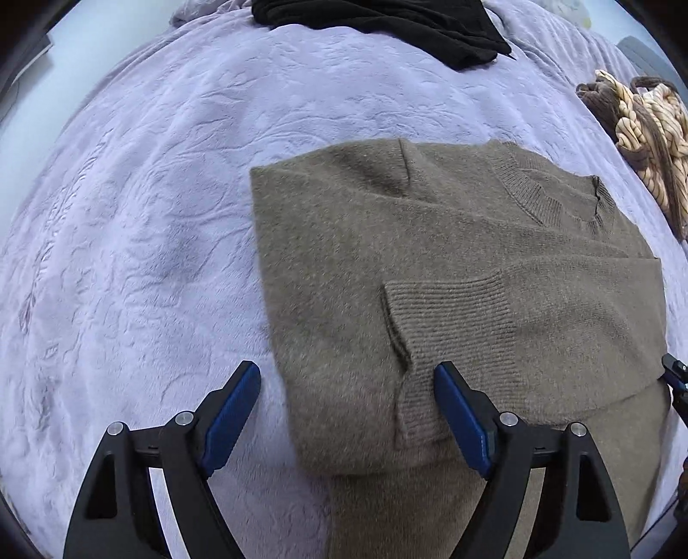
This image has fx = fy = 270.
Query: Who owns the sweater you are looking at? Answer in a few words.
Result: I can't tell from the photo.
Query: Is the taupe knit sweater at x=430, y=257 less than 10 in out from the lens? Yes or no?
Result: yes
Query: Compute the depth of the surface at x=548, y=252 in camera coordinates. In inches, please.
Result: Its depth is about 5.7 in.
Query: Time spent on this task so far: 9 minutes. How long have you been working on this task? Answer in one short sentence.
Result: I have been working on it for 9 minutes.
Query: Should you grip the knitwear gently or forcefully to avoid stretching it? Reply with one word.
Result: Gently
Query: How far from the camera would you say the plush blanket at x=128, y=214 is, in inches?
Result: It's 5.2 in away.
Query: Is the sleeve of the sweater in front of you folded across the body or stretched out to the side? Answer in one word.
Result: Folded
